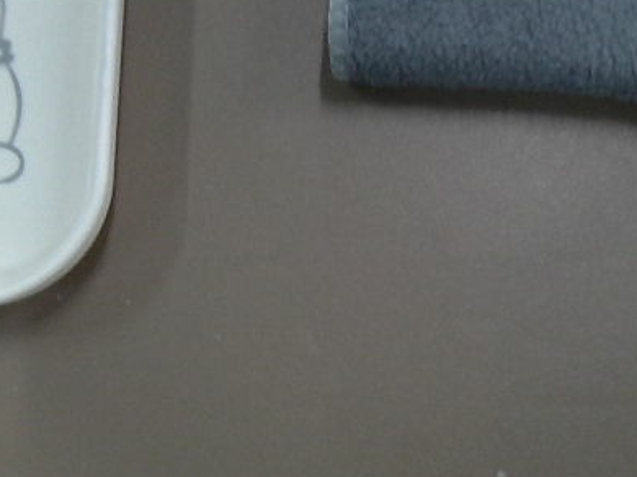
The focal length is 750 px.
How far does the camera sit from the point at x=472, y=381? Reply in plain English.
Answer: I'd say 19 cm.
Compute the depth of the point at x=554, y=350 in camera coordinates. Reply in plain English.
Answer: Depth: 19 cm.
What's the camera's distance to the point at x=500, y=92? Reply in plain English.
Answer: Maybe 21 cm.
Depth of the point at x=481, y=57 from the viewer? Reply in plain English.
Answer: 20 cm.
So how far away from us is the point at x=48, y=82 in this picture? Reply in plain English.
Answer: About 22 cm.
Measure how far the point at x=481, y=57 and the point at x=159, y=280 are from each other. Reply in plain English.
Answer: Estimated: 10 cm.
camera to the point at x=322, y=116 distance pls
Reply in plain English.
Answer: The depth is 21 cm.
